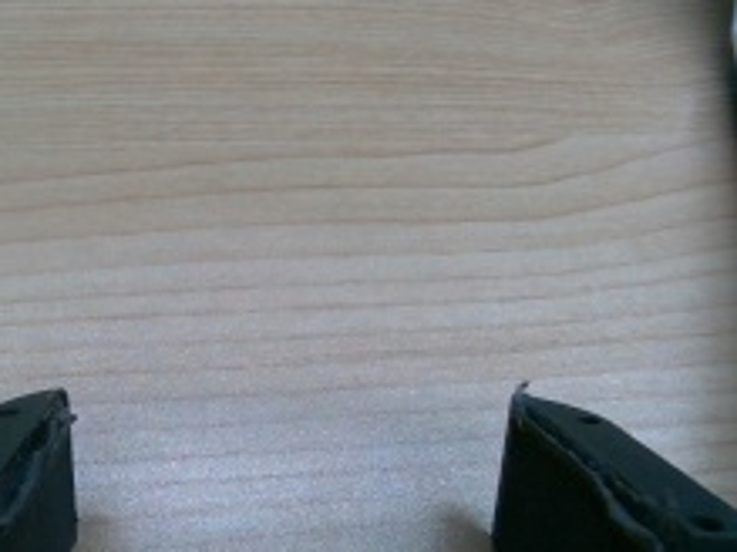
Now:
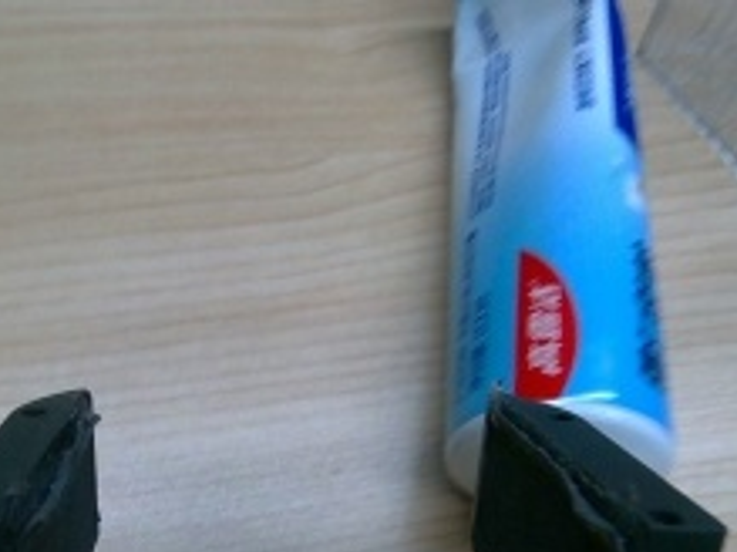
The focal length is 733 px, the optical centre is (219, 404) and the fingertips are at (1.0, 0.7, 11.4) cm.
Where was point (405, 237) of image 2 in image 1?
[683, 253]
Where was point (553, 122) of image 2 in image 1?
out of view
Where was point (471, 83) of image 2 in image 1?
out of view
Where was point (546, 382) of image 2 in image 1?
out of view
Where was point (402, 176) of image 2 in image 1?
[666, 169]
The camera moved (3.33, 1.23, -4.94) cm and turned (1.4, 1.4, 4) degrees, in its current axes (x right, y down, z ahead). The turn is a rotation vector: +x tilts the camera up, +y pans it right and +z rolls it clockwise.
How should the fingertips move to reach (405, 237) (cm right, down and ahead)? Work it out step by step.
Match in image 1: (683, 253)
Lens distortion: small
With the camera's turn undone = (683, 253) rotated by (-1.4, -1.4, -4) degrees = (645, 243)
Disparity in x = 645 - 405 = 240 px
Pixels from centre = 645 - 219 = 426 px
Depth = (focal length * move right - pixels from centre * move ahead) / disparity = (733 * 3.33 - 426 * (-4.94)) / 240 = (2440.89 - (-2104.44)) / 240 = 4545.33 / 240 = 18.9 cm
Right of the camera = (x - centre x) * depth / focal length = (405 - 219) * 18.9 / 733 = 4.8 cm
Down from the camera = (y - centre y) * depth / focal length = (237 - 404) * 18.9 / 733 = -4.3 cm
From the fingertips = (right, down, depth) - fingertips = (4.8, -4.3, 18.9) - (1.0, 0.7, 11.4) = (3.8, -5.0, 7.5) cm
If I closed now, would that point be between the fingertips? no
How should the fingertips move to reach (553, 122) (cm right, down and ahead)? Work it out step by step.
Match in image 1: out of view, so can't triangulate
Depth by eye ~ 15.5 cm
Right of the camera = (x - centre x) * depth / focal length = (553 - 219) * 15.5 / 733 = 7.1 cm
Down from the camera = (y - centre y) * depth / focal length = (122 - 404) * 15.5 / 733 = -6.0 cm
From the fingertips = (right, down, depth) - fingertips = (7.1, -6.0, 15.5) - (1.0, 0.7, 11.4) = (6.1, -6.7, 4.1) cm
If I closed now, would that point be between the fingertips? no
